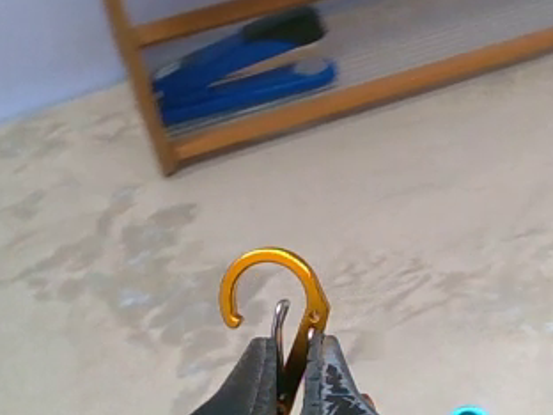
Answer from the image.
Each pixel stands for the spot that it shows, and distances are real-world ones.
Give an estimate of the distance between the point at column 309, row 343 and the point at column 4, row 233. 43.1 centimetres
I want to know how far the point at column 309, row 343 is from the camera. 13.5 centimetres
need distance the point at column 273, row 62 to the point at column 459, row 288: 24.8 centimetres
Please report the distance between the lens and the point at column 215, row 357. 41.8 centimetres
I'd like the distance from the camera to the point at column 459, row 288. 43.0 centimetres
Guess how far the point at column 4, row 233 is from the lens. 51.5 centimetres
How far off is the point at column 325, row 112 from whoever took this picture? 54.3 centimetres
